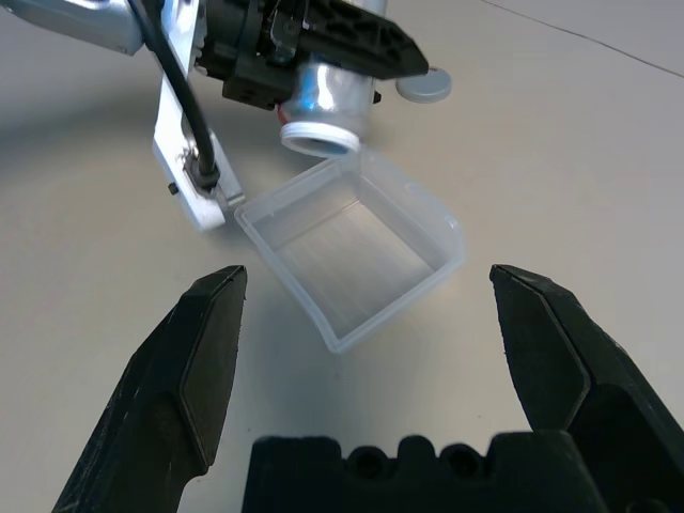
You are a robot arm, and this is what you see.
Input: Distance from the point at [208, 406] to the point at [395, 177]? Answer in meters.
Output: 0.232
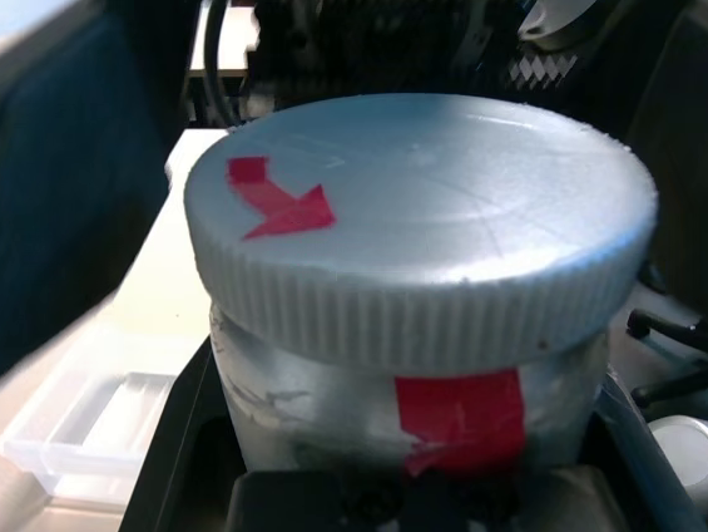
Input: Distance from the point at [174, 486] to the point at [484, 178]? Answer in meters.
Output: 0.061
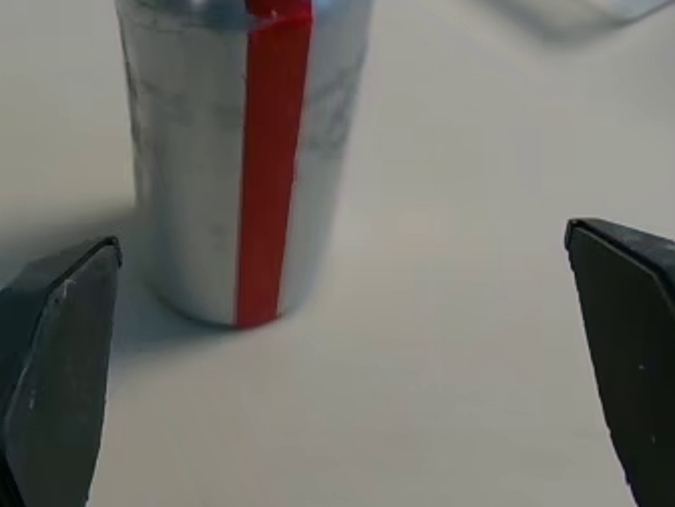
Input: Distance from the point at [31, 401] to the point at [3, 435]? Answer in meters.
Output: 0.008
